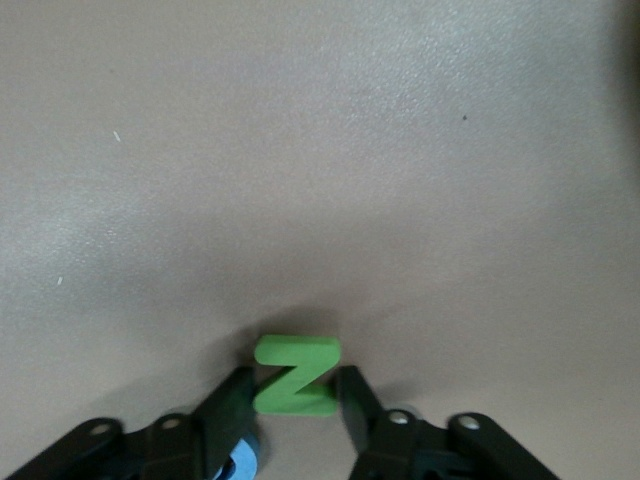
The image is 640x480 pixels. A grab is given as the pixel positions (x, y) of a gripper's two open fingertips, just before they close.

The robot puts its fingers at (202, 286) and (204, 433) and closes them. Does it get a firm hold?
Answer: No

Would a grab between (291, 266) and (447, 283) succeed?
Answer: No

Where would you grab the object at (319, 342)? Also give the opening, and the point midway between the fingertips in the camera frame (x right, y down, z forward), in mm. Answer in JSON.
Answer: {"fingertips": [[232, 377], [363, 382]], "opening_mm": 51, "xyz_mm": [-9, 54, 150]}

